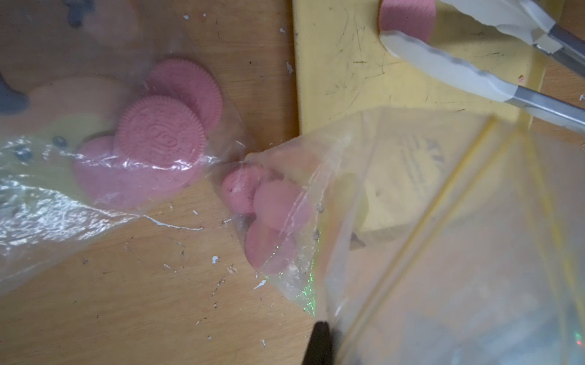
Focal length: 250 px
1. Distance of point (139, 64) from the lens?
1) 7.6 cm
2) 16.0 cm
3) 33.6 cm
2
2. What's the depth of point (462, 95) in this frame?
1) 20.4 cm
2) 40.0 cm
1
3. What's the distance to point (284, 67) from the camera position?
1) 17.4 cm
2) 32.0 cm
1
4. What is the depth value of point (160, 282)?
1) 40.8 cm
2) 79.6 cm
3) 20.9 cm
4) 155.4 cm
3
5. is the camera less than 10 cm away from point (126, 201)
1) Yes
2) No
2
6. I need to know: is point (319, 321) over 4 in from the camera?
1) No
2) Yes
1
